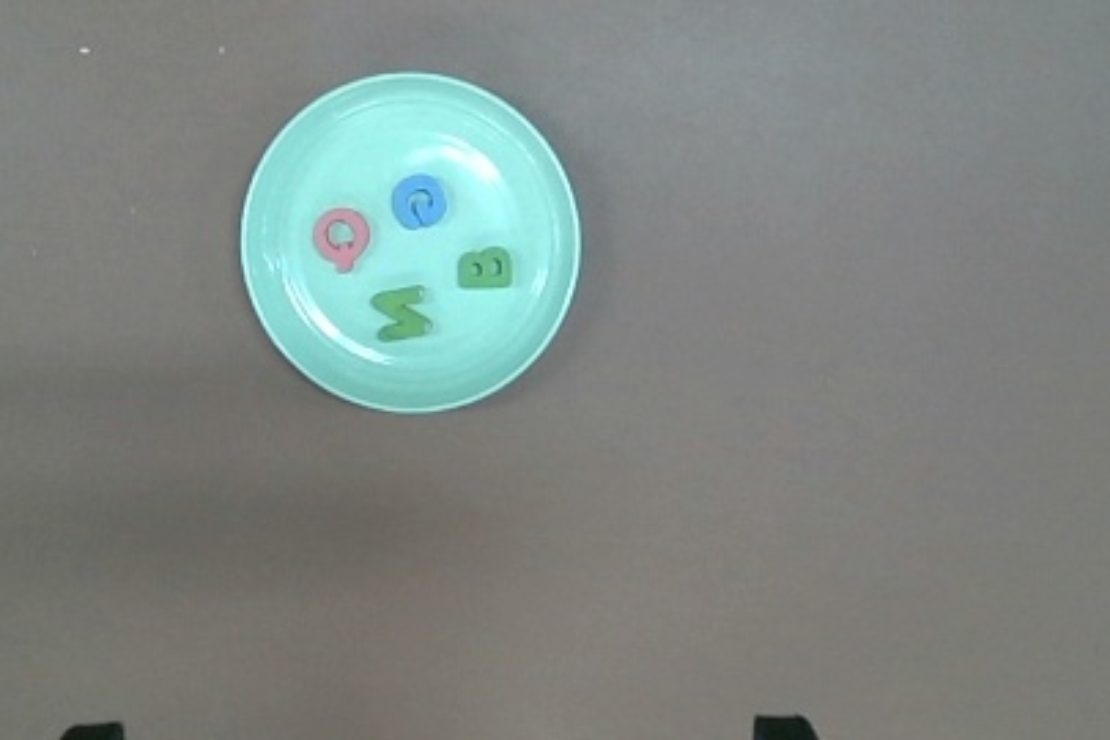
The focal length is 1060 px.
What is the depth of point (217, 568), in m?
0.674
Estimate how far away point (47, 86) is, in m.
0.630
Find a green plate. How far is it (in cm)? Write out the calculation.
Position in the image: (409, 212)
Opposite edges: (242, 243), (579, 243)
Span in the image = 579 - 242 = 337 px
Real span ≈ 19.8 cm
Distance = focal length · real span / span in the image = 1060 · 19.8 / 337 = 62.3 cm
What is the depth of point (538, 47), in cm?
62.7
